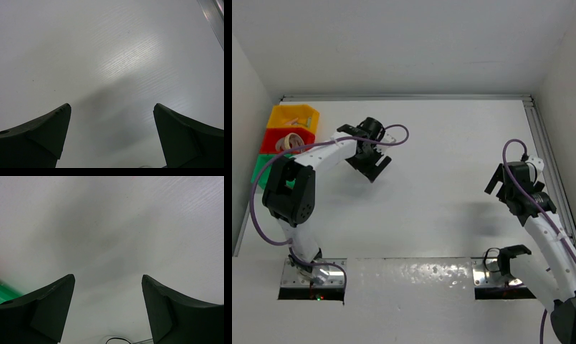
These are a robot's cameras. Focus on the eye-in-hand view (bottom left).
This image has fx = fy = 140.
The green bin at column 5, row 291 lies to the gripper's left.
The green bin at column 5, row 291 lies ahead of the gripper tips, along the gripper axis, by 1.5 inches.
